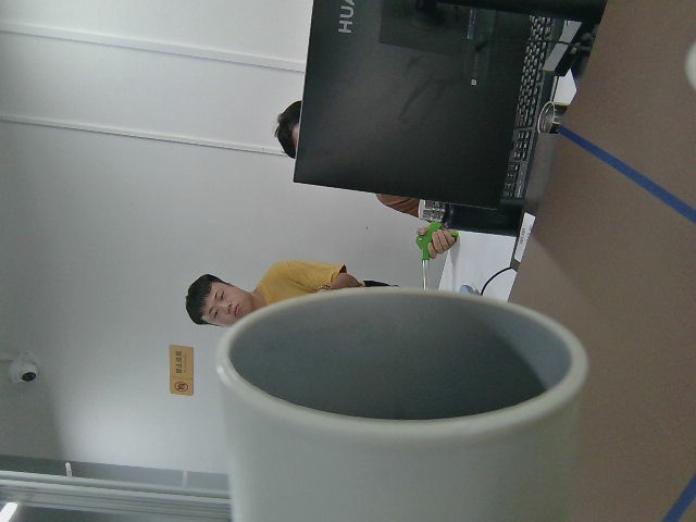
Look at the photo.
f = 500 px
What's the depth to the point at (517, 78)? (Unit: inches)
29.1 in
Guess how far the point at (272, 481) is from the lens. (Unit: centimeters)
9.6 cm
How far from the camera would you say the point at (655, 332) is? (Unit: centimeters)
44.3 cm
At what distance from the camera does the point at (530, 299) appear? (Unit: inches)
27.6 in
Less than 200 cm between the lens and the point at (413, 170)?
yes
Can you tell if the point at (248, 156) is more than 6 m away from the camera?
no
